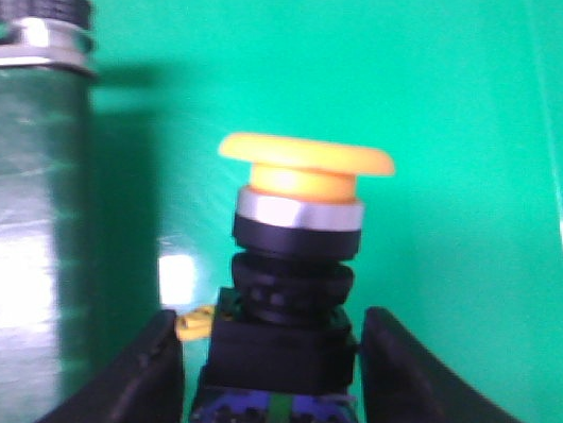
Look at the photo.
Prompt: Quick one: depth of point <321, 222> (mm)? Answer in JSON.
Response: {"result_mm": 103}

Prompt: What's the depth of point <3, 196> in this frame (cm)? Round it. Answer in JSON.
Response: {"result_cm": 16}

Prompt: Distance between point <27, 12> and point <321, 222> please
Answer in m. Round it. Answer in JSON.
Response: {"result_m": 0.12}

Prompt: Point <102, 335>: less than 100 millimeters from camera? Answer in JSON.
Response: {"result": false}

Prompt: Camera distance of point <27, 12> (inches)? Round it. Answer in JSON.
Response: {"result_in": 6}

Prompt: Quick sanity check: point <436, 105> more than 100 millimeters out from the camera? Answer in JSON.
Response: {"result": true}

